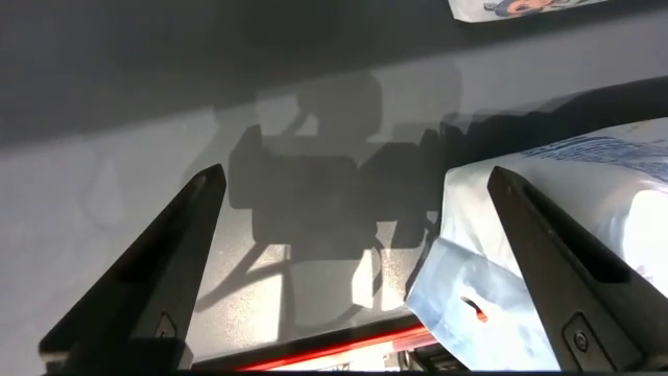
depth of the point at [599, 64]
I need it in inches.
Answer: 7.2
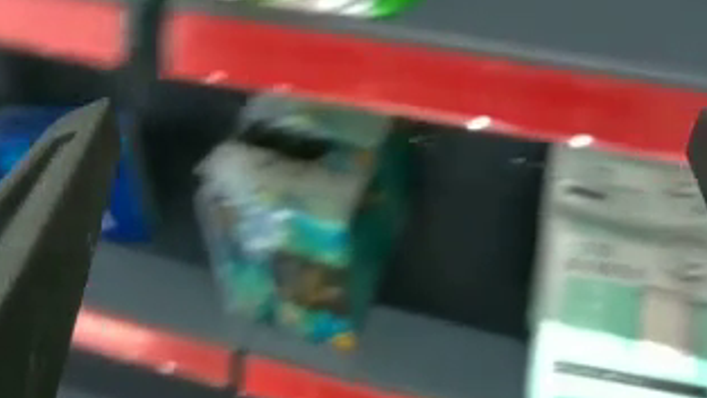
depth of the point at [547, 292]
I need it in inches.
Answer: 27.0
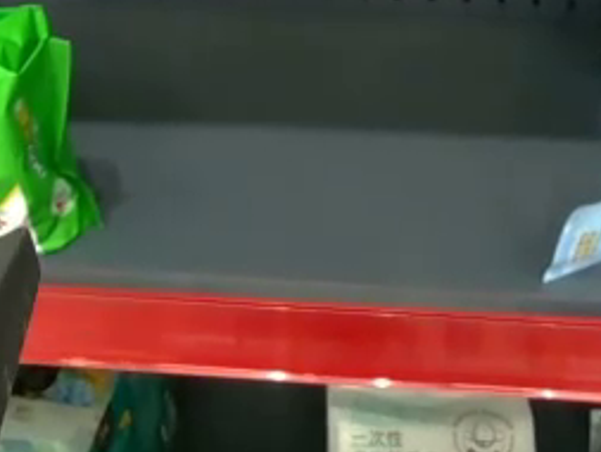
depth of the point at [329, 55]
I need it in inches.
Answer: 21.1
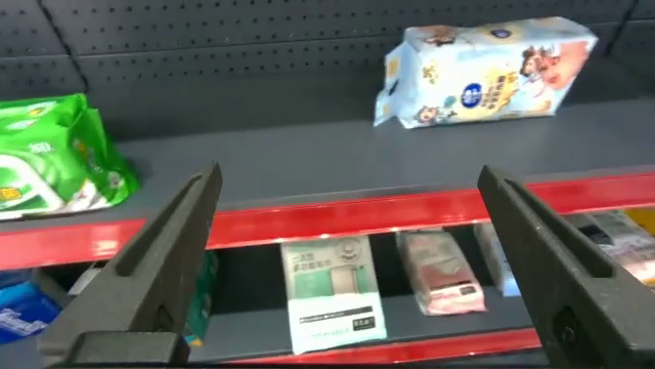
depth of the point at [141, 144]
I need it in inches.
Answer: 17.1
